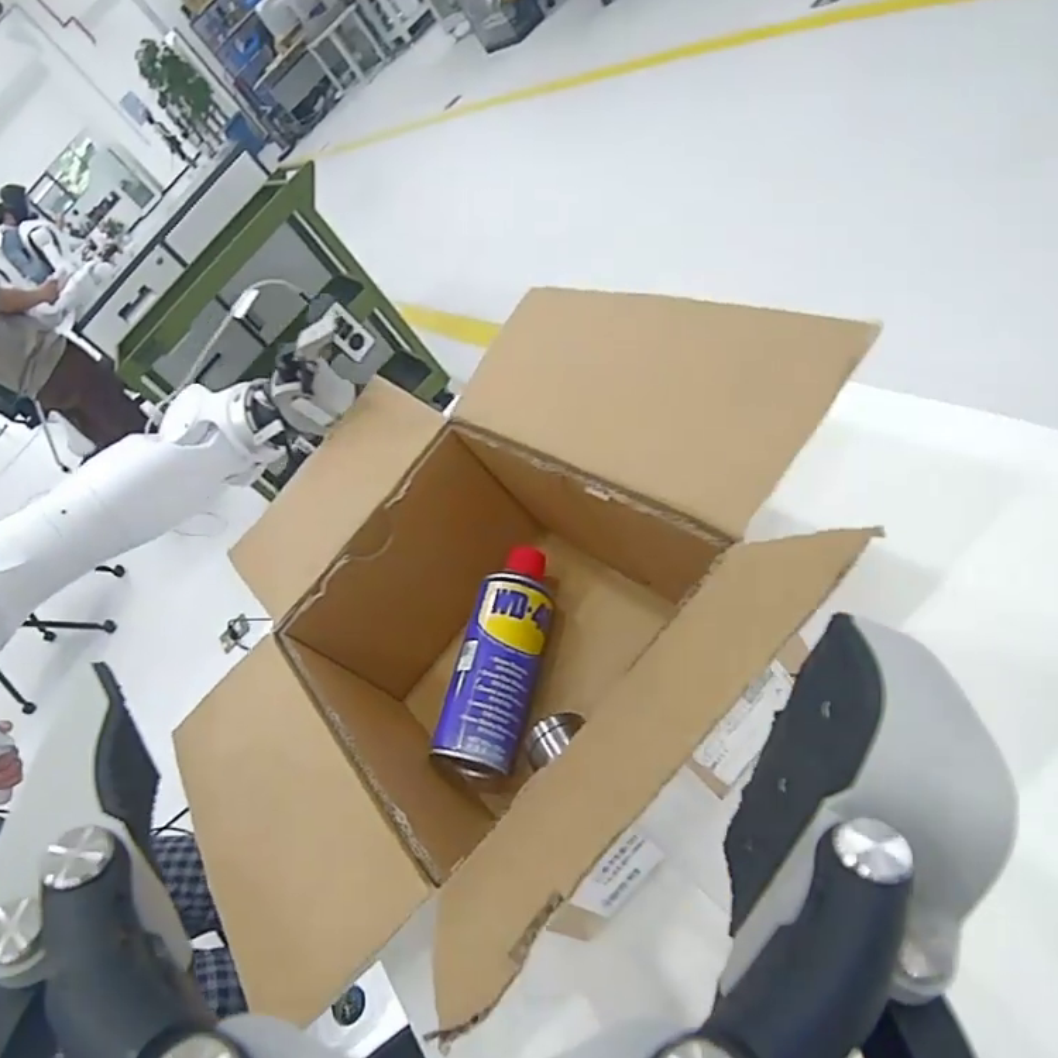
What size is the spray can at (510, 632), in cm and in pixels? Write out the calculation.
Physical span ≈ 19.8 cm
Edge pixels: (465, 774), (537, 549)
Span in the image = √((537 − 465)² + (774 − 549)²) = 236 px
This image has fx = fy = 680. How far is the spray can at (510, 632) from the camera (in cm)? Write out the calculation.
Distance = focal length × physical span ÷ span in the image = 680 × 19.8 ÷ 236 = 57.1 cm
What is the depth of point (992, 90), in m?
1.444
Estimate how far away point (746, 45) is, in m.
2.279
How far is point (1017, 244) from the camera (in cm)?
121.1
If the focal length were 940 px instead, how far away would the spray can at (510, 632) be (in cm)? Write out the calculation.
Distance = focal length × physical span ÷ span in the image = 940 × 19.8 ÷ 236 = 78.9 cm
